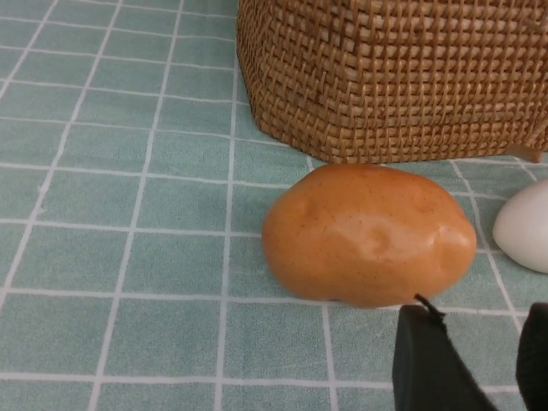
Check the length of the potato. [centimeters] A rough figure will do. Spell it out. Answer: nine centimetres
How far away does the potato sit from the point where this was shot (centimeters)? A rough figure will do. Spell it out. Answer: twenty-one centimetres
Before I do anything, I need to know how wide the potato is. [centimeters] A rough figure will do. Spell it out. Answer: six centimetres
